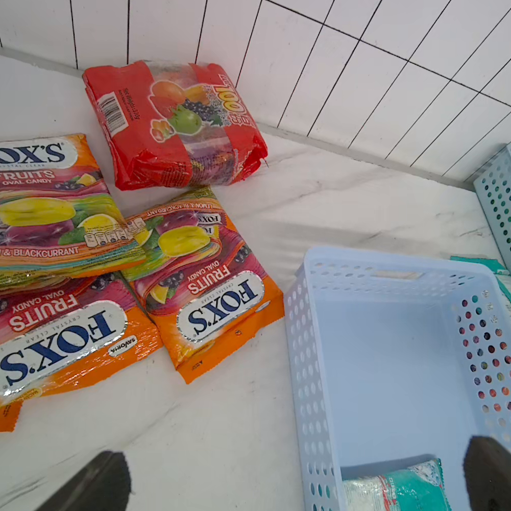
[request] With depth held fixed, what translation aligns the gripper with the red bag located at (178, 124)?
A) right 10 centimetres and down 5 centimetres
B) left 10 centimetres and up 5 centimetres
C) left 10 centimetres and down 5 centimetres
D) right 10 centimetres and up 5 centimetres
[reply] B
[request] How far forward is the red bag located at (178, 124), measured from the fingertips along where the gripper points?
A) 32 centimetres
B) 51 centimetres
[reply] A
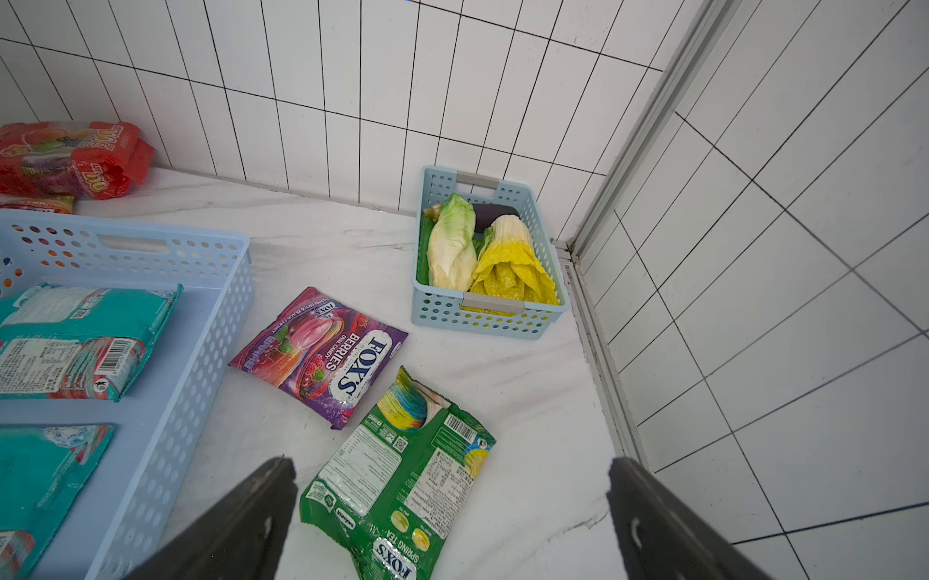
[request] With depth held fixed, what translation aligns the gripper with the green bag located at (402, 482)?
A) left 5 centimetres and down 21 centimetres
B) right 5 centimetres and down 21 centimetres
C) left 5 centimetres and up 21 centimetres
D) right 5 centimetres and up 21 centimetres
[reply] A
[request] How far forward is the green bag located at (402, 482), measured from the fingertips along where the gripper points?
A) 1 centimetre
B) 14 centimetres
C) 3 centimetres
D) 7 centimetres
[reply] B
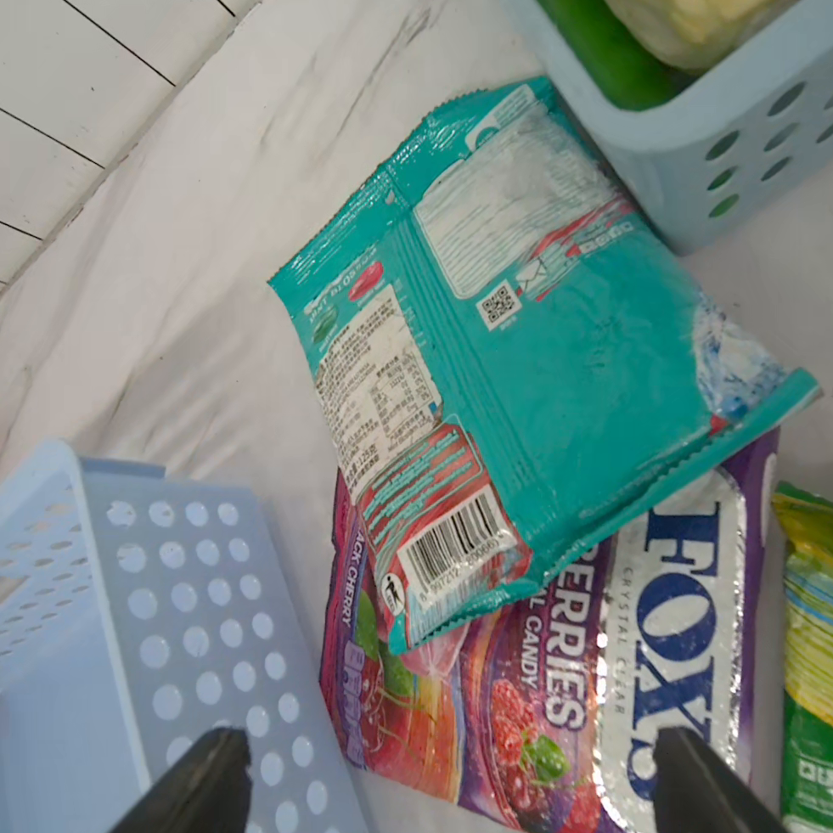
[request] How far forward is the purple bag located at (538, 700), measured from the fingertips along where the gripper points?
A) 8 centimetres
B) 5 centimetres
[reply] B
